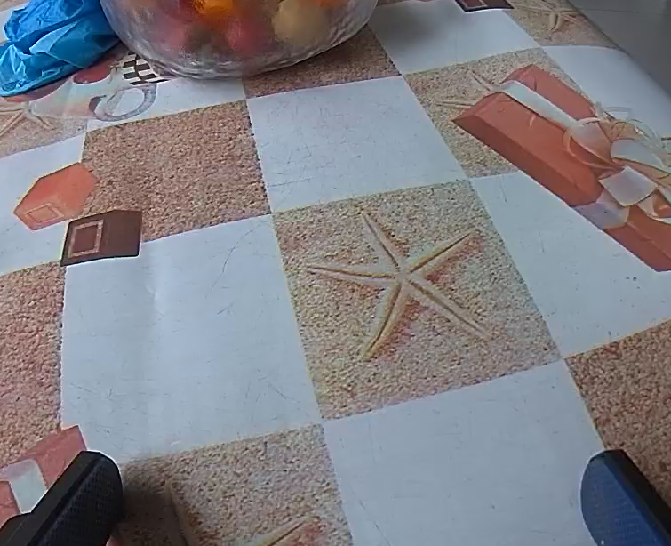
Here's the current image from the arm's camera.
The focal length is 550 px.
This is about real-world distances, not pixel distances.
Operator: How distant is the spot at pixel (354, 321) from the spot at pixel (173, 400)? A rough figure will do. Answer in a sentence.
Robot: The actual distance between the spot at pixel (173, 400) and the spot at pixel (354, 321) is close to 5 cm.
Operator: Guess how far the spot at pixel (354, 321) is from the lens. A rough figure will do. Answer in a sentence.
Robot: Seen from the camera, the spot at pixel (354, 321) lies at a depth of 14 cm.
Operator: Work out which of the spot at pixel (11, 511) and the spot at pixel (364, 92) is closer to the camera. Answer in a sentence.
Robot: Comparing the spot at pixel (11, 511) and the spot at pixel (364, 92), the smaller distance from the camera belongs to the spot at pixel (11, 511).
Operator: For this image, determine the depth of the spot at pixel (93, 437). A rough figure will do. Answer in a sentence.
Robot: Seen from the camera, the spot at pixel (93, 437) lies at a depth of 12 cm.
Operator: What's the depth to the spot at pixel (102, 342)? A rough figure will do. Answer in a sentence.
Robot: The camera is separated from the spot at pixel (102, 342) by 13 cm.
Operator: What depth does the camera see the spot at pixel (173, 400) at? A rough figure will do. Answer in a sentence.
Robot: From the viewpoint of this photo, the spot at pixel (173, 400) is 12 cm away.
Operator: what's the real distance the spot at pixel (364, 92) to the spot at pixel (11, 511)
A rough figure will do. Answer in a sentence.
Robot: The spot at pixel (364, 92) and the spot at pixel (11, 511) sit about 18 cm from each other.
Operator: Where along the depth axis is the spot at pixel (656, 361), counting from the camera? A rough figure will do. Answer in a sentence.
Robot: Along the camera's viewing axis, the spot at pixel (656, 361) is 12 cm out.
